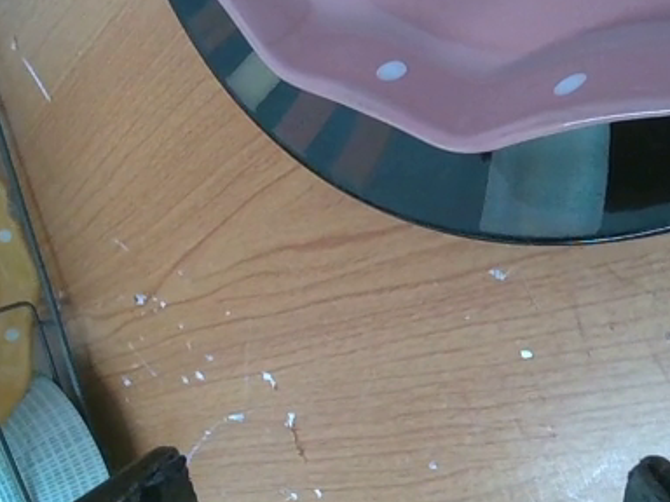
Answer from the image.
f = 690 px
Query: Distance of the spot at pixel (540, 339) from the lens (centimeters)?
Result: 18
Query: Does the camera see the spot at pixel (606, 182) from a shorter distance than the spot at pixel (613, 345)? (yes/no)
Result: yes
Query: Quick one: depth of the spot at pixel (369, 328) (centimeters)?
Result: 22
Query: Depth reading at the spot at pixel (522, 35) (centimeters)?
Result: 13
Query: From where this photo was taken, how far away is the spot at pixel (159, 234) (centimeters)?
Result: 28
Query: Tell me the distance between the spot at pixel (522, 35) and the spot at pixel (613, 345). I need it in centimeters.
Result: 8
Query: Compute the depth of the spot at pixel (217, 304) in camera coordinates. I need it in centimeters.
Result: 27
